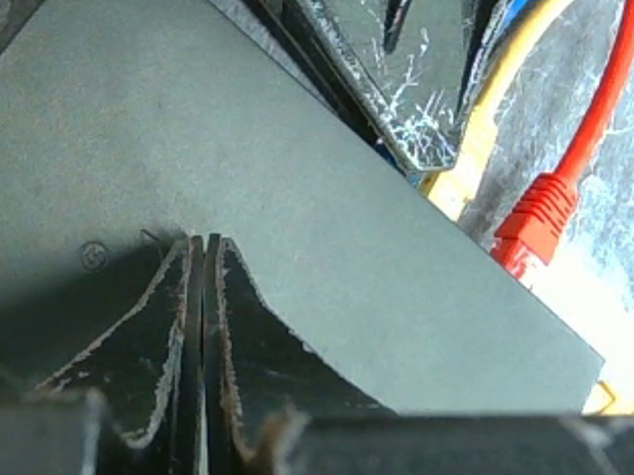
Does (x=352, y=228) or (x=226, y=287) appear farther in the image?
(x=352, y=228)

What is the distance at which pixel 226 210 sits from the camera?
15.6cm

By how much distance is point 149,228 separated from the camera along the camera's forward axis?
5.84 inches

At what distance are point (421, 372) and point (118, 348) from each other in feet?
0.333

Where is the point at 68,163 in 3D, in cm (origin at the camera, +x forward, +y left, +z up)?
(14.0, 4.5, 1.3)

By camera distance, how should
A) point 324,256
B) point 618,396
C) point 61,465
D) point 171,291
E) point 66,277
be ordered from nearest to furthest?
point 61,465 → point 171,291 → point 66,277 → point 324,256 → point 618,396

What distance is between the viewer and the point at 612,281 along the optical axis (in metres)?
0.250

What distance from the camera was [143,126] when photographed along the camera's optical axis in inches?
5.78

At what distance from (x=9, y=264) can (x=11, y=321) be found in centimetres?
1.0

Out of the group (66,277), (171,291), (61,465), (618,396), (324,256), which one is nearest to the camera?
(61,465)

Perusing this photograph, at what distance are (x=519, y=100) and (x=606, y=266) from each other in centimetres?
5.8

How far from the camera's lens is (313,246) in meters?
0.167

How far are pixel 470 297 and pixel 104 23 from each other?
0.102 metres

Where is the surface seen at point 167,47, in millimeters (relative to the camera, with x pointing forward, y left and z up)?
(148, 29, 36)

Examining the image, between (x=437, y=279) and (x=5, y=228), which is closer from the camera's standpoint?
(x=5, y=228)

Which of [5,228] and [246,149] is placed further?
[246,149]

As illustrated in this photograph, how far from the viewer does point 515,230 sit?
8.25 inches

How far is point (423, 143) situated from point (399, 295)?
0.110 ft

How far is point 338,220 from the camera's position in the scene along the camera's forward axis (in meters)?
0.170

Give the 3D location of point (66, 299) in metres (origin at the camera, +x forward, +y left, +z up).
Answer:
(0.141, 0.045, -0.011)

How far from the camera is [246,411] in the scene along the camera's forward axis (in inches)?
2.99

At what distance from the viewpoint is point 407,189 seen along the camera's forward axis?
179mm

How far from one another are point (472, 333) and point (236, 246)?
0.063m
